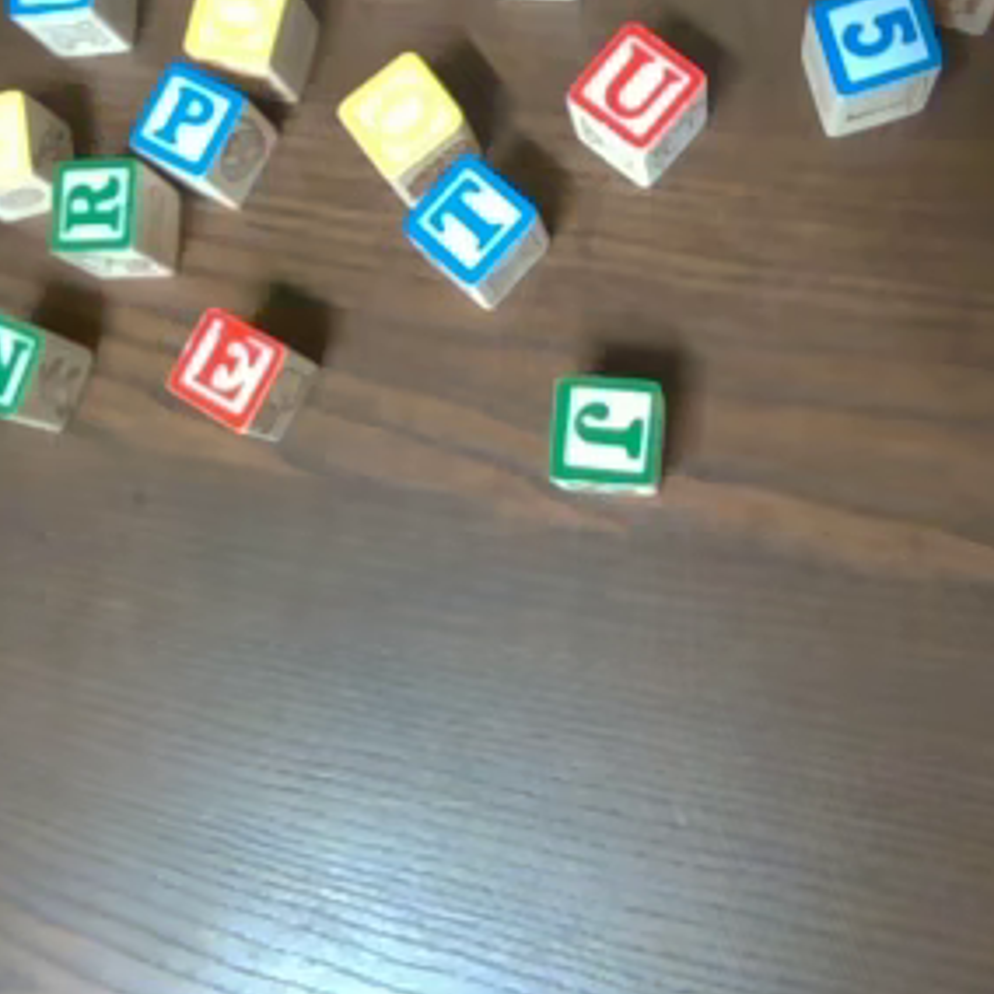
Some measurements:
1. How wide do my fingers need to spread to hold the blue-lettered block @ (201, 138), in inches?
1.6 inches.
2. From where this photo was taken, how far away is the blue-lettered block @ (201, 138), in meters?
0.353 meters.
